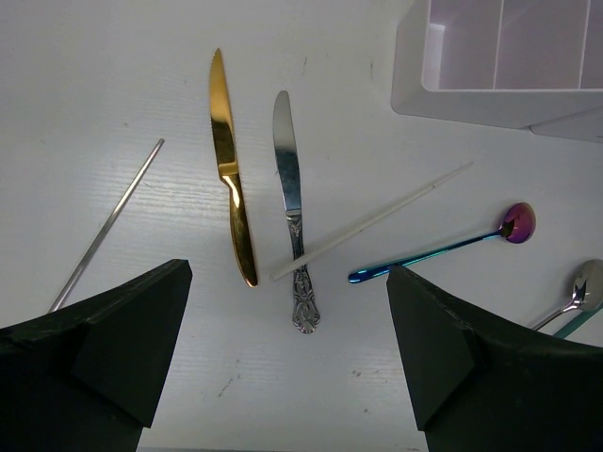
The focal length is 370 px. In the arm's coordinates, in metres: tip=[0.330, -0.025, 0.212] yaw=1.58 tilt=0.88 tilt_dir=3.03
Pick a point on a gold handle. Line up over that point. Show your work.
Gold handle: pixel (239, 228)
Where the gripper would land: (266, 244)
Error right in the picture ≈ -0.025 m
Error up in the picture ≈ 0.015 m
Picture right, in the arm's axes = (cos(yaw), sin(yaw)) = (cos(1.58), sin(1.58)) = (-0.009, 1.000)
Picture up, in the arm's axes = (-sin(yaw), cos(yaw)) = (-1.000, -0.009)
Move = error right * picture right + error up * picture up = -0.025 * (-0.009, 1.000) + 0.015 * (-1.000, -0.009) = (-0.015, -0.025) m
Goal = tip + move = (0.330, -0.025) + (-0.015, -0.025) = (0.315, -0.050) m
Distance to move = sqrt((-0.015)^2 + (-0.025)^2) = 0.029 m
Already lined up (within 0.02 m)? 0.029 >= 0.02, so no
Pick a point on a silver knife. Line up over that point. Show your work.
Silver knife: pixel (306, 315)
Where the gripper would land: (266, 244)
Error right in the picture ≈ 0.038 m
Error up in the picture ≈ -0.068 m
Picture right, in the arm's axes = (cos(yaw), sin(yaw)) = (cos(1.58), sin(1.58)) = (-0.009, 1.000)
Picture up, in the arm's axes = (-sin(yaw), cos(yaw)) = (-1.000, -0.009)
Move = error right * picture right + error up * picture up = 0.038 * (-0.009, 1.000) + (-0.068) * (-1.000, -0.009) = (0.068, 0.039) m
Goal = tip + move = (0.330, -0.025) + (0.068, 0.039) = (0.398, 0.014) m
Distance to move = sqrt(0.068^2 + 0.039^2) = 0.078 m
Already lined up (within 0.02 m)? 0.078 >= 0.02, so no
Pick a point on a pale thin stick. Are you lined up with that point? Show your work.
Pale thin stick: pixel (356, 228)
Where the gripper would land: (266, 244)
Error right in the picture ≈ 0.086 m
Error up in the picture ≈ 0.016 m
Picture right, in the arm's axes = (cos(yaw), sin(yaw)) = (cos(1.58), sin(1.58)) = (-0.009, 1.000)
Picture up, in the arm's axes = (-sin(yaw), cos(yaw)) = (-1.000, -0.009)
Move = error right * picture right + error up * picture up = 0.086 * (-0.009, 1.000) + 0.016 * (-1.000, -0.009) = (-0.017, 0.086) m
Goal = tip + move = (0.330, -0.025) + (-0.017, 0.086) = (0.313, 0.061) m
Distance to move = sqrt((-0.017)^2 + 0.086^2) = 0.088 m
Lined up (within 0.02 m)? 0.088 >= 0.02, so no
